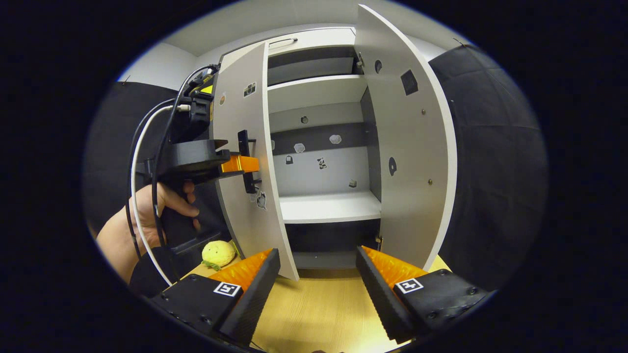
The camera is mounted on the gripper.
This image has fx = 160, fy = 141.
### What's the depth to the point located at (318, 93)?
48.2 cm

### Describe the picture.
A fisheye view shows an open white and grey cabinet with two doors, a gripper with orange-lined fingers in front, and a hand holding another gripper device at the left beside a round yellow object.

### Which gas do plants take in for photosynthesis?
Carbon dioxide

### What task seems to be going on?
Someone seems to be opening or closing a cabinet's doors with hand-held grippers.

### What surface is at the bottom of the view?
A light wooden surface

